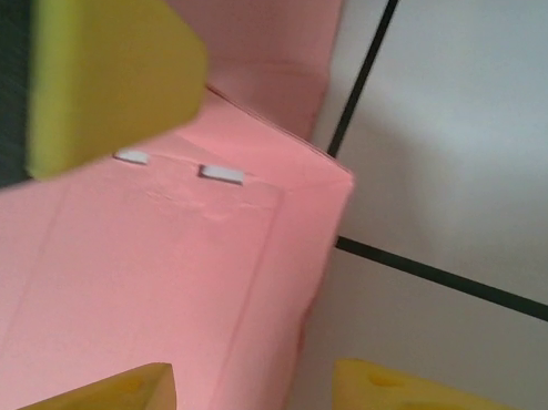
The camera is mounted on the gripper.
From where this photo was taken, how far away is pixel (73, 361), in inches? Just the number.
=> 6.2
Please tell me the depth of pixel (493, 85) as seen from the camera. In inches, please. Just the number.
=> 5.4
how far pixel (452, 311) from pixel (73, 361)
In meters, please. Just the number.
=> 0.133
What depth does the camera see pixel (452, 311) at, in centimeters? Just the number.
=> 12.2
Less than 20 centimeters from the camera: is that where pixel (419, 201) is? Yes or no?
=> yes
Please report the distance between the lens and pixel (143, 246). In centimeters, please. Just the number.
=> 16.3
